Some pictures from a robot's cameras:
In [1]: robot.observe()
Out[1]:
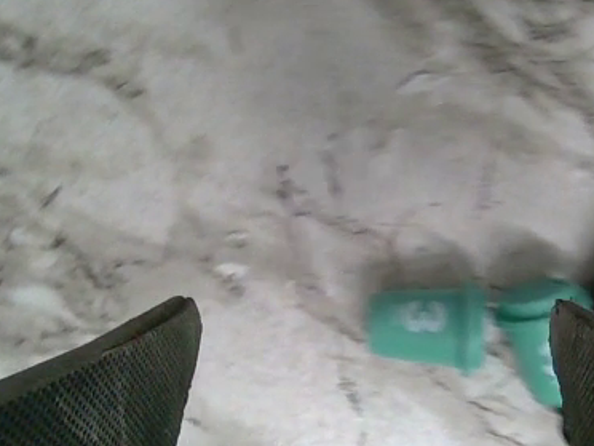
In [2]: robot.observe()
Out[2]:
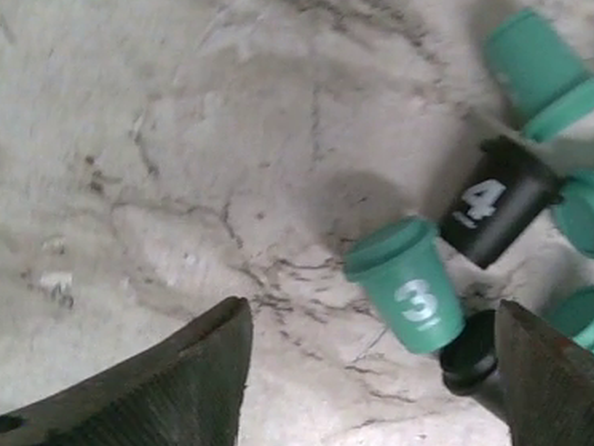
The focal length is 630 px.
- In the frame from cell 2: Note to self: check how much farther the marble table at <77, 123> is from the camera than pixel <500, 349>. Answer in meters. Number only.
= 0.098
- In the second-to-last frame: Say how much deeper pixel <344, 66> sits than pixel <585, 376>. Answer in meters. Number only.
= 0.136
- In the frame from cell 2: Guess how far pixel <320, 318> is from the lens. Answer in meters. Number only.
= 0.235
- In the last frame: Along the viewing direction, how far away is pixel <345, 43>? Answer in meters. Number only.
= 0.239
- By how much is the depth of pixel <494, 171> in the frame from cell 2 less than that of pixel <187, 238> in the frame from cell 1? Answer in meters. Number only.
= 0.047
